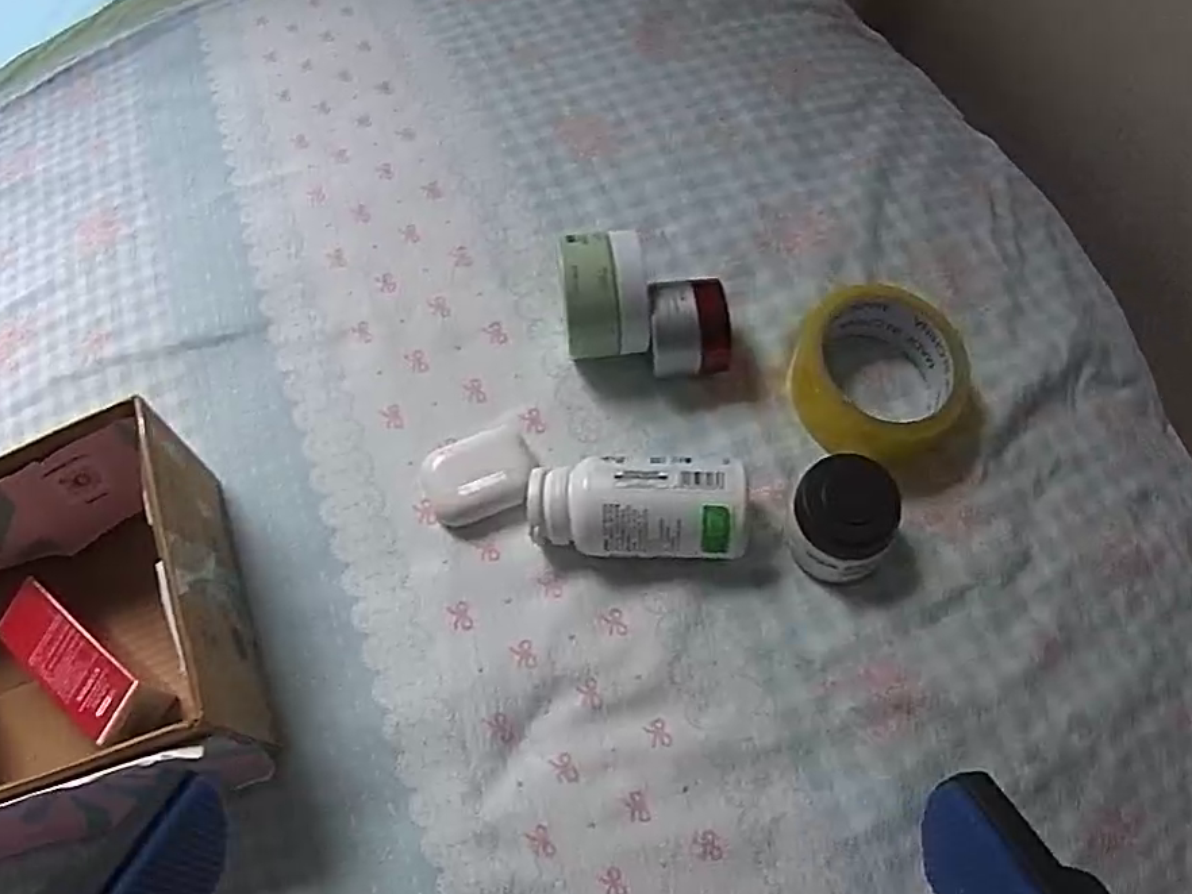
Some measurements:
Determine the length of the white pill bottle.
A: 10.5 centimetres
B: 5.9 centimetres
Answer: A
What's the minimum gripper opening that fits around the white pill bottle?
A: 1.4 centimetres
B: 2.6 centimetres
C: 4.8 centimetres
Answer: C
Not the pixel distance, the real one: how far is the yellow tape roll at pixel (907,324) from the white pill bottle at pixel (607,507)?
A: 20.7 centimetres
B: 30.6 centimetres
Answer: A
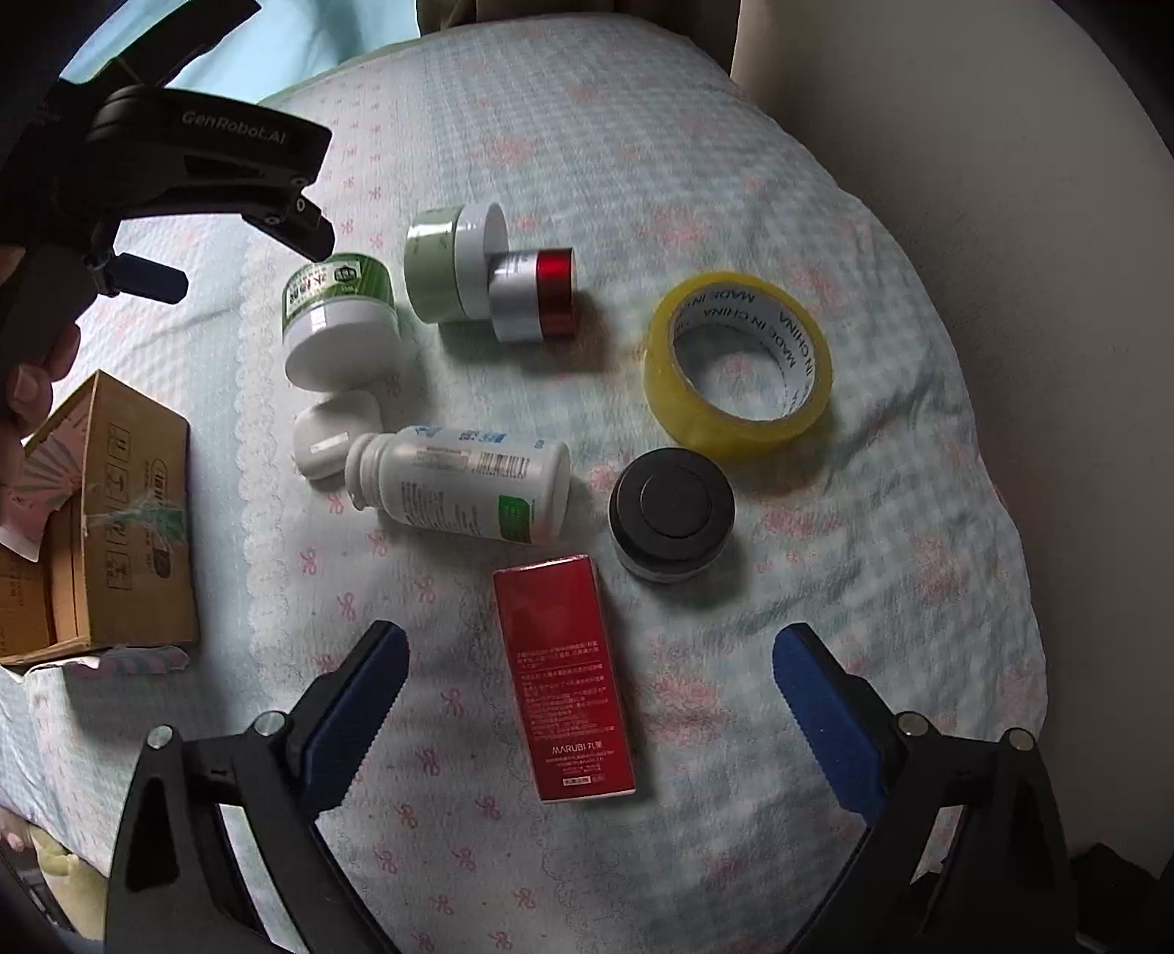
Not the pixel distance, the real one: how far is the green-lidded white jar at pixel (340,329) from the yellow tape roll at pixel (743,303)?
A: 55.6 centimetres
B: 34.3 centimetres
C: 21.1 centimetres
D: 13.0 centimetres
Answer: C
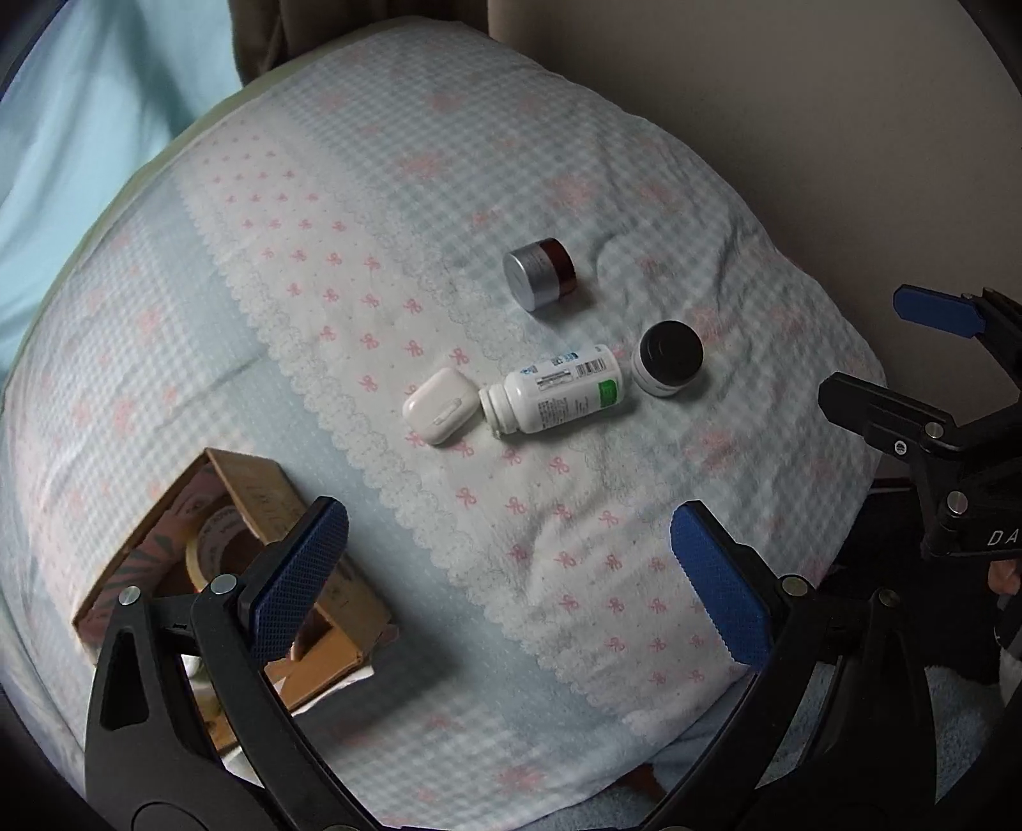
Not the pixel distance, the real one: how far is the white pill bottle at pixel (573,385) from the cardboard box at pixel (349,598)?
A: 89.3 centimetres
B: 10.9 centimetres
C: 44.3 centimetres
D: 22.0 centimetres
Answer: D
